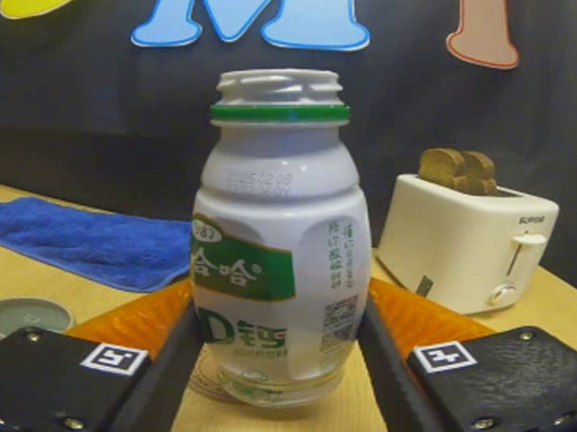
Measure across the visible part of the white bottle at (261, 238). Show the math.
Actual span ≈ 5.6 cm
Edge pixels: (192, 238), (369, 238)
Span in the image = 369 − 192 = 177 px
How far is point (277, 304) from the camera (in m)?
0.091
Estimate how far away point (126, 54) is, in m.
0.464
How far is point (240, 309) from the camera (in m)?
0.095
